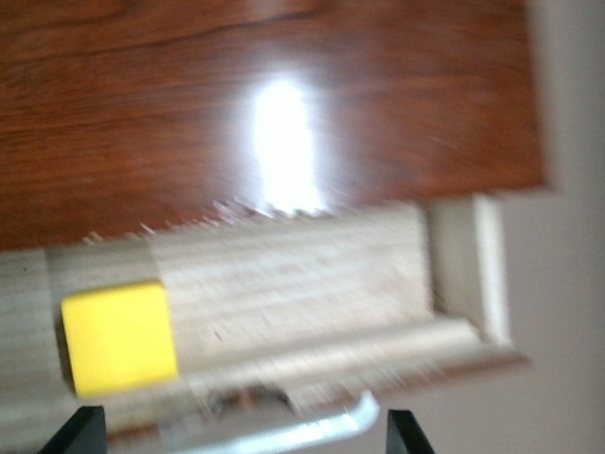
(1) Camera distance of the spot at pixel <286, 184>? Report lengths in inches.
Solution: 8.5 in
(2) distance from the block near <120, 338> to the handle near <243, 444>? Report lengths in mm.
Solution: 93 mm
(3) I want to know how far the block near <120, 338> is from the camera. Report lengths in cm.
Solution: 23.4 cm
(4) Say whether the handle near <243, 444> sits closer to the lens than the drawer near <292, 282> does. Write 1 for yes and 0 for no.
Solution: 1
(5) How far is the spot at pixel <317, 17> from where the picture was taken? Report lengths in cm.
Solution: 22.3 cm
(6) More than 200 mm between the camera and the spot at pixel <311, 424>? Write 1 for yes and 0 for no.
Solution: 1
